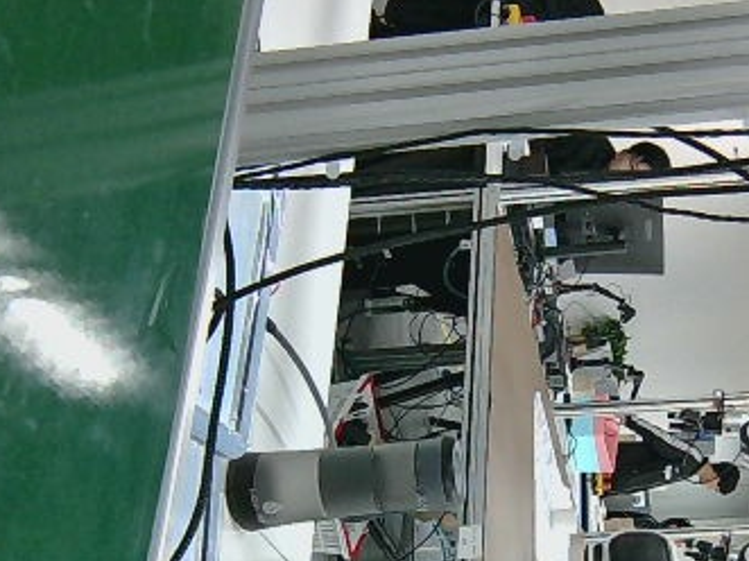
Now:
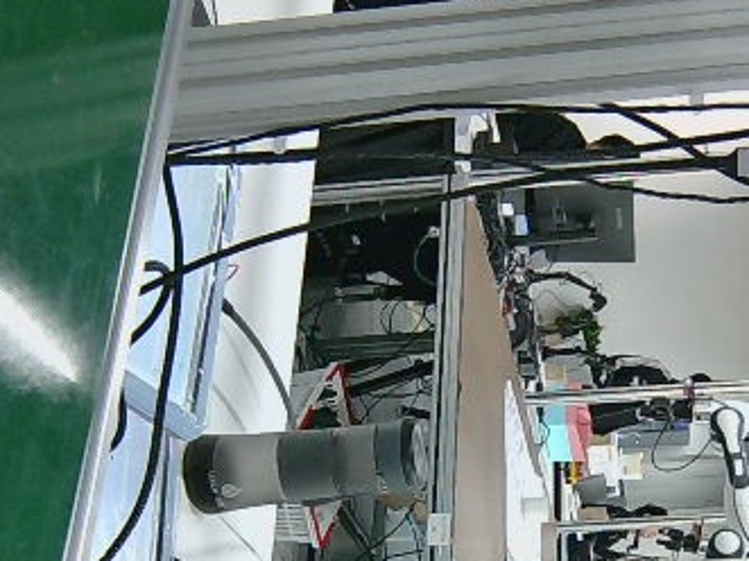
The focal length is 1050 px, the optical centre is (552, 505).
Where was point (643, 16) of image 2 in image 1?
[698, 41]
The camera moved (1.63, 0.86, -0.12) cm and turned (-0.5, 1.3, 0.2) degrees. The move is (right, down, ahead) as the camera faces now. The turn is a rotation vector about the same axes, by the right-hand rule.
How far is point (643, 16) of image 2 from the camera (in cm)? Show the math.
Match in image 1: (698, 41)
Lens distortion: small
Corrected for the turn = (698, 41) rotated by (0.5, -1.3, -0.2) degrees = (673, 31)
Shift in x = 673 - 643 = 30 px
Pixels from centre = 673 - 552 = 121 px
Depth = (focal length · move right - pixels from centre · move ahead) / shift = (1050 · 1.63 - 121 · (-0.12)) / 30 = (1711.5 - (-14.52)) / 30 = 1726.02 / 30 = 57.5 cm
